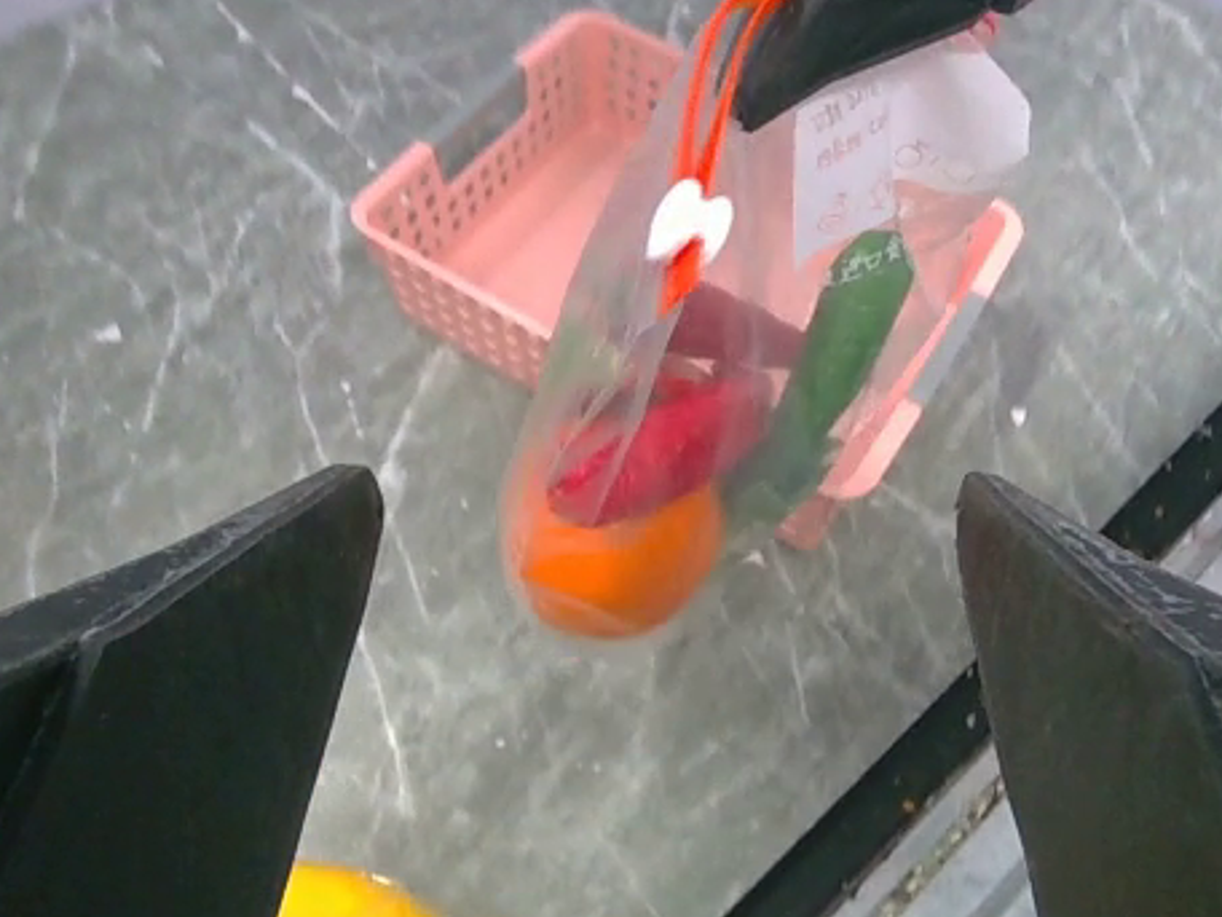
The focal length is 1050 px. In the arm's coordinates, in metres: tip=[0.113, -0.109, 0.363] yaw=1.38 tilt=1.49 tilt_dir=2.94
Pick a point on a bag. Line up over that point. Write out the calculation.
Bag: pixel (767, 277)
Spot straight below the gripper: (633, 895)
Error right in the picture ≈ 0.023 m
Error up in the picture ≈ 0.117 m
Picture right, in the arm's axes = (cos(yaw), sin(yaw)) = (cos(1.38), sin(1.38)) = (0.190, 0.982)
Picture up, in the arm's axes = (-sin(yaw), cos(yaw)) = (-0.982, 0.190)
Move = error right × picture right + error up × picture up = 0.023 × (0.190, 0.982) + 0.117 × (-0.982, 0.190) = (-0.111, 0.045) m
New position = tip + move = (0.113, -0.109) + (-0.111, 0.045) = (0.002, -0.064) m
Length of the move = √((-0.111)² + 0.045²) = 0.120 m
Lined up before moving (within 0.02 m)? 0.120 ≥ 0.02, so no
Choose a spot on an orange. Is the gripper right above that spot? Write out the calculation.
Orange: pixel (598, 583)
Spot straight below the gripper: (633, 895)
Error right in the picture ≈ -0.018 m
Error up in the picture ≈ 0.047 m
Picture right, in the arm's axes = (cos(yaw), sin(yaw)) = (cos(1.38), sin(1.38)) = (0.190, 0.982)
Picture up, in the arm's axes = (-sin(yaw), cos(yaw)) = (-0.982, 0.190)
Move = error right × picture right + error up × picture up = -0.018 × (0.190, 0.982) + 0.047 × (-0.982, 0.190) = (-0.050, -0.009) m
New position = tip + move = (0.113, -0.109) + (-0.050, -0.009) = (0.063, -0.118) m
Length of the move = √((-0.050)² + (-0.009)²) = 0.051 m
Lined up (within 0.02 m)? 0.051 ≥ 0.02, so no
